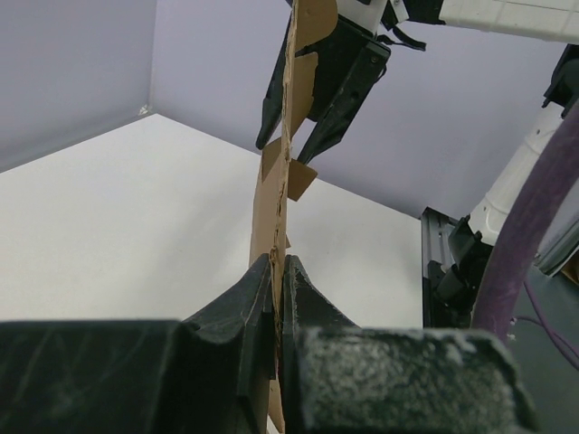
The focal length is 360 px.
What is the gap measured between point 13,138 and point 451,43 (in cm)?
81.0

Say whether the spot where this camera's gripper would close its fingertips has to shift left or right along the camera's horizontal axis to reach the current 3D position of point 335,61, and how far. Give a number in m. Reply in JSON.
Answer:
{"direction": "right", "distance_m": 0.040}

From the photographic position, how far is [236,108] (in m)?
0.863

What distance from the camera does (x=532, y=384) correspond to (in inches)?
19.76

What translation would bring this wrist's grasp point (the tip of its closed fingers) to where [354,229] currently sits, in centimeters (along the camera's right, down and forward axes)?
(12.6, 0.1, 55.8)

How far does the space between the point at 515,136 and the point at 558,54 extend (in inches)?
6.10

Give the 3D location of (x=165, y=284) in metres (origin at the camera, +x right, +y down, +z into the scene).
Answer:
(-0.170, 0.085, 0.468)

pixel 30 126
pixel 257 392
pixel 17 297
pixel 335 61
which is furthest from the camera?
pixel 30 126

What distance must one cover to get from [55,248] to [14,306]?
0.319 feet

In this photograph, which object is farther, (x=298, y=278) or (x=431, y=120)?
(x=431, y=120)

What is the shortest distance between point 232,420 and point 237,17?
0.856 meters

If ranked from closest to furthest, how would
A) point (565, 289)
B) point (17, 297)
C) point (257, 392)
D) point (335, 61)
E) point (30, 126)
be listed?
point (257, 392) < point (335, 61) < point (17, 297) < point (30, 126) < point (565, 289)

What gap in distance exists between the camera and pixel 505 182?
477 millimetres

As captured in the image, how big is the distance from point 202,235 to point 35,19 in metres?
0.433

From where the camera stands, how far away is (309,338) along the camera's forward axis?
0.033 m

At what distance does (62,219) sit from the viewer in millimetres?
510

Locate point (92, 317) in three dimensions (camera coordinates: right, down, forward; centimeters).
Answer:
(-23.0, 11.1, 40.2)

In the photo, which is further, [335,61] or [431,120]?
[431,120]

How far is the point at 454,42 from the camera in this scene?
2.189 ft

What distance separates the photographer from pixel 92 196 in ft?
1.858

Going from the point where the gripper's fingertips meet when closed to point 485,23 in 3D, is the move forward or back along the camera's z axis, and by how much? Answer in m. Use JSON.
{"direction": "forward", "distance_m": 0.205}

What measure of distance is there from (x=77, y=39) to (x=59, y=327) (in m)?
0.789

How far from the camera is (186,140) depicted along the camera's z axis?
810 mm

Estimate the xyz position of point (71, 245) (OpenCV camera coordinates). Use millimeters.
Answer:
(-302, 34, 476)

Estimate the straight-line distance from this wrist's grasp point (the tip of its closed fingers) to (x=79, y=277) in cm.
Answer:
39.5

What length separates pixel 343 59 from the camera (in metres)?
0.300
